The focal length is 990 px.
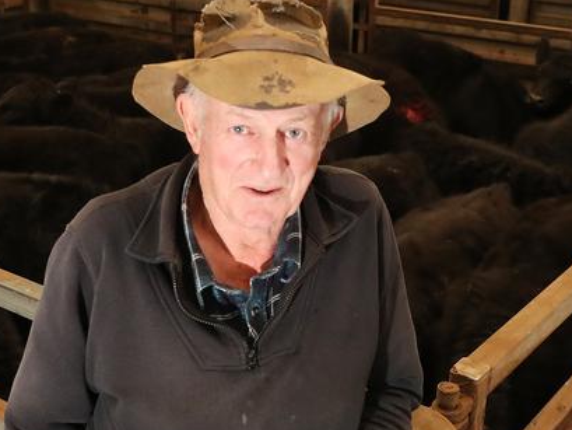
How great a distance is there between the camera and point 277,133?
1868mm

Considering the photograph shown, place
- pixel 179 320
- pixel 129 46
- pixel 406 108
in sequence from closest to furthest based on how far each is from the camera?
pixel 179 320
pixel 406 108
pixel 129 46

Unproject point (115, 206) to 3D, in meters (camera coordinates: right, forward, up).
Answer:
(-0.34, 1.97, 0.02)

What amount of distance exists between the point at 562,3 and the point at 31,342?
10.3 m

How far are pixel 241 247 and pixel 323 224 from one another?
0.58 feet

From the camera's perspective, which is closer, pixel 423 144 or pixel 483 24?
pixel 423 144

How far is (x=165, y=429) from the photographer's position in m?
1.91

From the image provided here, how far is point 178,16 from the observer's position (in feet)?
32.8

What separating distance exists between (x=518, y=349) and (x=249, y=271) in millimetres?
731

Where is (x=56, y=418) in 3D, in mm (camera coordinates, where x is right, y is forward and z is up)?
(-457, 1971, -404)

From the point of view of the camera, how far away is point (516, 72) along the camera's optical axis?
8.73m

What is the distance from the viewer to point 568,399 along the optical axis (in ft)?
9.48

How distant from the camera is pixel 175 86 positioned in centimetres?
201

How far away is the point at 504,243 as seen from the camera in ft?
17.5

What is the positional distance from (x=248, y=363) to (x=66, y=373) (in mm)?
361

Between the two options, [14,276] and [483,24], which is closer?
[14,276]

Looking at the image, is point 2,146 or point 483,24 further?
point 483,24

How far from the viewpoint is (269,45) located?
1.86 m

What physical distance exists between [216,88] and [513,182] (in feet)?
15.7

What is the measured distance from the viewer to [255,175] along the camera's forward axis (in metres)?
1.88

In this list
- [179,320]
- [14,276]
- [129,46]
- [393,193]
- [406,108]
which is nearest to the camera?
[179,320]

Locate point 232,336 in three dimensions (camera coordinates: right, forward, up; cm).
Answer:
(-10, 188, -23)

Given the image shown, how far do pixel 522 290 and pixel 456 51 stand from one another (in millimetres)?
4389
